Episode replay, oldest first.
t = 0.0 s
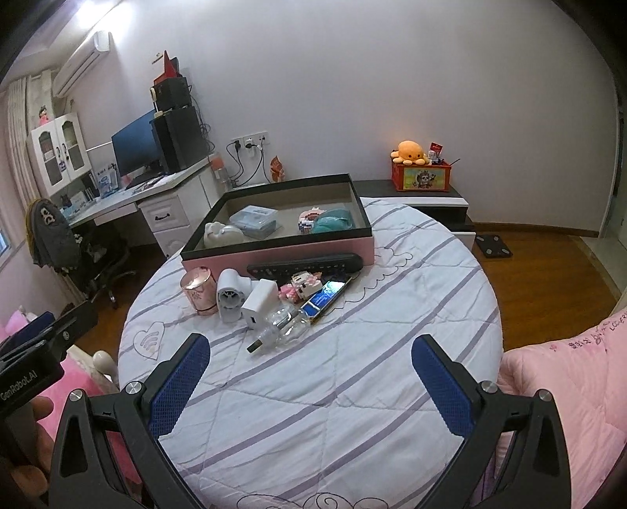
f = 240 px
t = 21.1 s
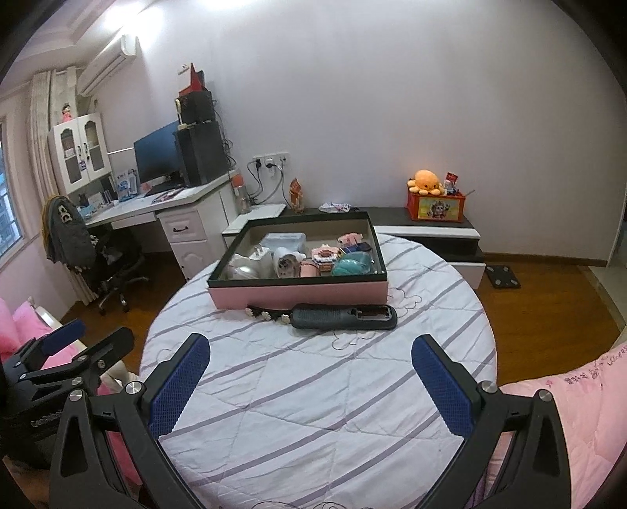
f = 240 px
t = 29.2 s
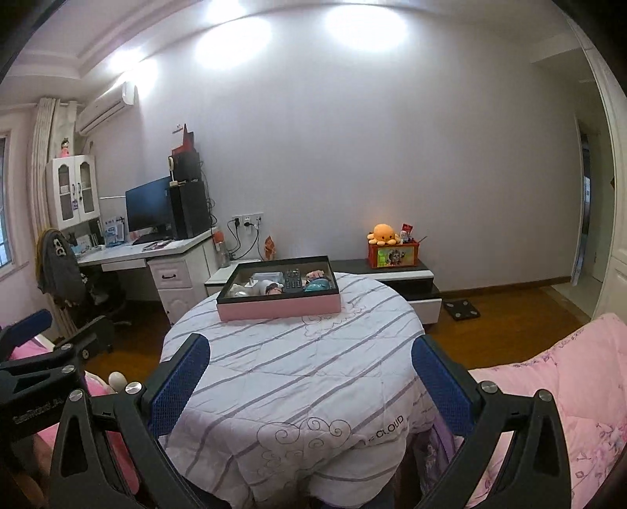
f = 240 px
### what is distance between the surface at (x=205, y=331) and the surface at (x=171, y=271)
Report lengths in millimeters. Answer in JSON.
{"estimate_mm": 1014}

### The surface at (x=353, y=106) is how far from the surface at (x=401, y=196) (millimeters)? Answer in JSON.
{"estimate_mm": 730}

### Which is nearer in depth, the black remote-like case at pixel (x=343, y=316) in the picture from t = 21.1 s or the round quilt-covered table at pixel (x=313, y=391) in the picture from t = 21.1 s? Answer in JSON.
{"estimate": "round quilt-covered table"}

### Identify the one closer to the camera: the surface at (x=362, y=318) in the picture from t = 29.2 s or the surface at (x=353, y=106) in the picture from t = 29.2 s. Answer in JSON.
{"estimate": "surface at (x=362, y=318) in the picture from t = 29.2 s"}

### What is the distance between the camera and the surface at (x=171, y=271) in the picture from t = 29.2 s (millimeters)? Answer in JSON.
{"estimate_mm": 1296}

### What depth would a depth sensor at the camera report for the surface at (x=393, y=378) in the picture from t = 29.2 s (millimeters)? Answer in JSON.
{"estimate_mm": 328}

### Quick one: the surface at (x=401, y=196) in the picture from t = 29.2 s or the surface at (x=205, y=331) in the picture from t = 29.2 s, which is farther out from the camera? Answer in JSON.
{"estimate": "surface at (x=401, y=196) in the picture from t = 29.2 s"}

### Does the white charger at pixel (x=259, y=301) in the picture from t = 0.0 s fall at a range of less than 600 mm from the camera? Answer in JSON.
{"estimate": true}

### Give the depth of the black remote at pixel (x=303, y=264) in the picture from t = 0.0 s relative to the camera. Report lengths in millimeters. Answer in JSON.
{"estimate_mm": 299}

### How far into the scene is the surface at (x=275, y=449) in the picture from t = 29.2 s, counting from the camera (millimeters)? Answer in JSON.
{"estimate_mm": 259}

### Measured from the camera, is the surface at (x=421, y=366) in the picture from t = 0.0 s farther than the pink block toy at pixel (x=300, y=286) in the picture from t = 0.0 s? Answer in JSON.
{"estimate": false}

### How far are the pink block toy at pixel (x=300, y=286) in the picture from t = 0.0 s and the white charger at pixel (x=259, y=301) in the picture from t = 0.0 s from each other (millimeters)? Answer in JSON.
{"estimate_mm": 50}

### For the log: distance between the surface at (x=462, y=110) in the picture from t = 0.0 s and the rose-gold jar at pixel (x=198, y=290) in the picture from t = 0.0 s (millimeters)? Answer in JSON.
{"estimate_mm": 1640}

